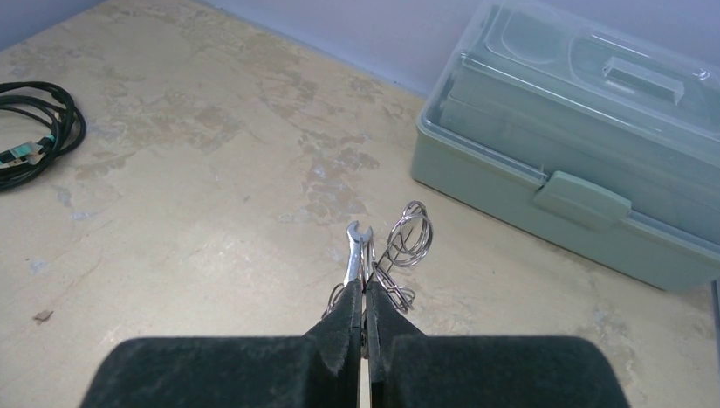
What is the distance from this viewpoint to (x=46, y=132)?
20.50 inches

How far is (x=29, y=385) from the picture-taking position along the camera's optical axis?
0.356 metres

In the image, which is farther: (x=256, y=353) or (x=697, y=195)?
(x=697, y=195)

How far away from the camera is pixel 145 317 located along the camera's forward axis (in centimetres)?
40.3

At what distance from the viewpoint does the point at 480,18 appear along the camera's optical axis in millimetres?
459

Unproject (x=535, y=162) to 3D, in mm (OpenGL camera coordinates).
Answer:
(207, 48, -441)

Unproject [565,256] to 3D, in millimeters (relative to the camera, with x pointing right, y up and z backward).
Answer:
(286, -73, -515)

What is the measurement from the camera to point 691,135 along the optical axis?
1.195ft

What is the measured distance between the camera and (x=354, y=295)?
0.114 m

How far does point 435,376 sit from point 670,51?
0.596m

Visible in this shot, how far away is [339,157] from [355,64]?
9.11 inches

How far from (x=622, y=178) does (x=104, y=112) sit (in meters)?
0.685

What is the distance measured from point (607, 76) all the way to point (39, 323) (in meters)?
0.649

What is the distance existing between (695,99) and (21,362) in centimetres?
74.1

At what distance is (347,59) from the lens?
70.2 centimetres

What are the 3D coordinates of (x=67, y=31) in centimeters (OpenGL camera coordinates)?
(-49.1, 29.0, -64.9)

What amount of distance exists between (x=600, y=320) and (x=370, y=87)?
1.623 feet

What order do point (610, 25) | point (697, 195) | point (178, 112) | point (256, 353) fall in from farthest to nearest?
1. point (178, 112)
2. point (610, 25)
3. point (697, 195)
4. point (256, 353)

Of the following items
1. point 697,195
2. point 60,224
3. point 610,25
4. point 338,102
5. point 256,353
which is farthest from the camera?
point 338,102

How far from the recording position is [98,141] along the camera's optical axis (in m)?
0.526

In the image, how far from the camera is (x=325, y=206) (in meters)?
0.512

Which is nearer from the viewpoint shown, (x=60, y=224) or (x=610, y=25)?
(x=60, y=224)

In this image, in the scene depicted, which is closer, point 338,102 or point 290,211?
point 290,211
